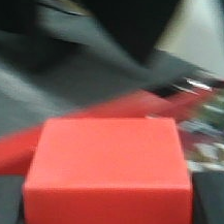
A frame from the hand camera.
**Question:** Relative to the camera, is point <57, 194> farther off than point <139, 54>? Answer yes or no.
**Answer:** no

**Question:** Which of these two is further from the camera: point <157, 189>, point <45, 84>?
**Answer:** point <45, 84>

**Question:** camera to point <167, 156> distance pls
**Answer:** 0.110 metres

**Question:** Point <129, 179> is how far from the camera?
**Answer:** 0.100 metres

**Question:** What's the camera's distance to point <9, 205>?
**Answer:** 0.101 metres

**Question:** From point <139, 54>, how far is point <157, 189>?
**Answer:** 0.717 metres

